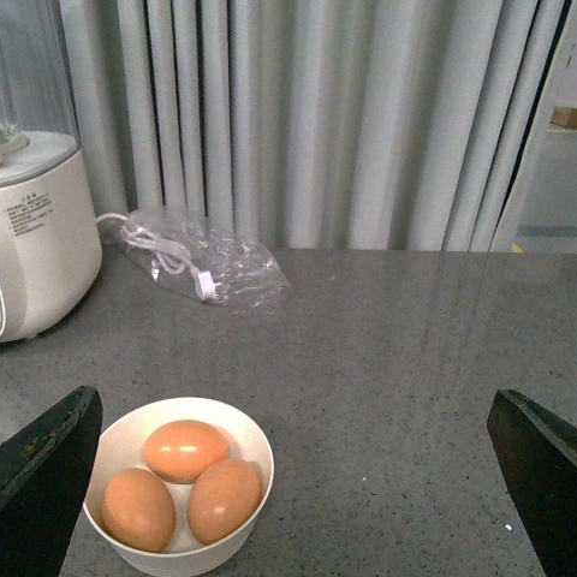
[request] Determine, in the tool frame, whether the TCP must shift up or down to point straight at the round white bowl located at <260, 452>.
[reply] It's down in the gripper's frame.
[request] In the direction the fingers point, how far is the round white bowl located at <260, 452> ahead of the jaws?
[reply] 14.6 centimeters from the fingertips.
